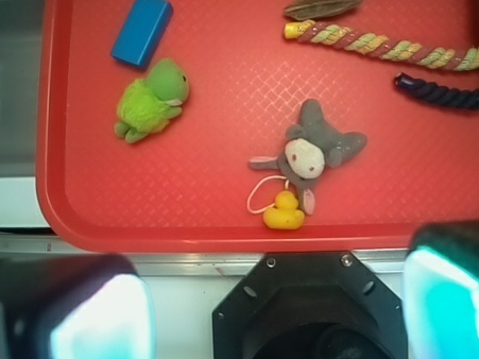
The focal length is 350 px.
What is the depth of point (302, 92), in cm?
30.3
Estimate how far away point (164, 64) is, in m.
0.280
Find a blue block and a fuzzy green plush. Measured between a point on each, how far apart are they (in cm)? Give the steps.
Blue block: at (151, 14), depth ≈ 29.1 cm
Fuzzy green plush: at (151, 102), depth ≈ 27.4 cm
Gap in the image plane ≈ 7.8 cm
Depth gap = 29.1 - 27.4 = 1.7 cm
Total distance = sqrt(gap in the image plane^2 + depth gap^2) = sqrt(7.8^2 + 1.7^2) = 8.0 cm
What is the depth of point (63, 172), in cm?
29.2
